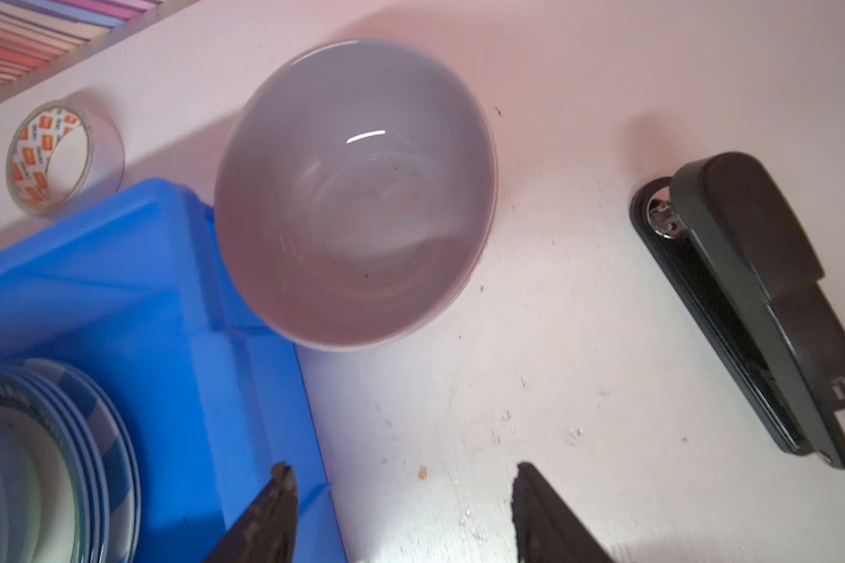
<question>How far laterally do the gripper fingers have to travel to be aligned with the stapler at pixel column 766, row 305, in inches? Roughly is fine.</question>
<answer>6 in right</answer>
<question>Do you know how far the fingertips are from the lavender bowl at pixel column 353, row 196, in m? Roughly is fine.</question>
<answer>~0.20 m</answer>
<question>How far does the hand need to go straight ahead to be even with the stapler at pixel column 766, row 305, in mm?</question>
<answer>~71 mm</answer>
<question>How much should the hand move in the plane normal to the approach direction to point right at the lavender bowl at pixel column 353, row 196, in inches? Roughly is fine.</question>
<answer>1 in left, 1 in up</answer>
